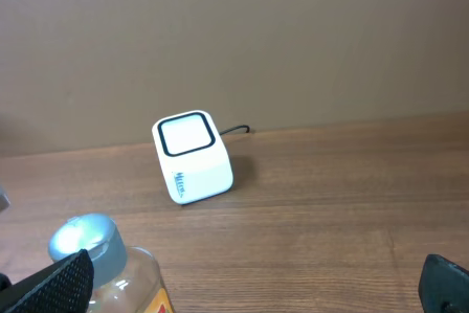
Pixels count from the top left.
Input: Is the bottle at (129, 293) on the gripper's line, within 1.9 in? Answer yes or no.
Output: No
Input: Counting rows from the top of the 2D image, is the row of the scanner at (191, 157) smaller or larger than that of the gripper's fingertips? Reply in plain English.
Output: The row number is smaller for the scanner at (191, 157).
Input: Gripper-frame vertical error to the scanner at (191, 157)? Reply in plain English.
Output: The TCP, moving up or down in gripper coordinates to center on the scanner at (191, 157), needs to go 130 mm down.
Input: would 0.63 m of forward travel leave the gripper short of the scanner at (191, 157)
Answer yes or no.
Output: No
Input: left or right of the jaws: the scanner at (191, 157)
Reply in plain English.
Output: Horizontally, the scanner at (191, 157) is offset from the gripper to the left.
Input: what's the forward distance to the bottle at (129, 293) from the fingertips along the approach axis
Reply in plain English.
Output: The approach depth from the fingertips to the bottle at (129, 293) is about 52 mm.
